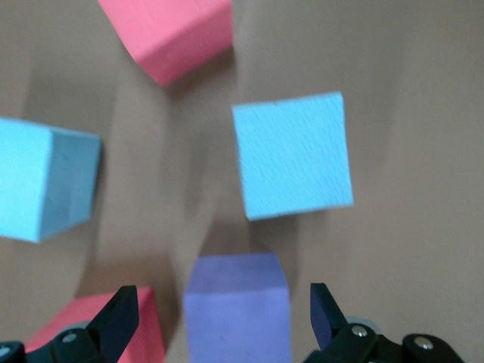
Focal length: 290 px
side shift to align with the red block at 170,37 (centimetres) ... left 2.7
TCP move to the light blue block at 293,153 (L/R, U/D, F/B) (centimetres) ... right 3.7, up 7.6, back 0.0
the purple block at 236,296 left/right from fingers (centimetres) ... right 0.7
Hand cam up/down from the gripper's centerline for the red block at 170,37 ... up
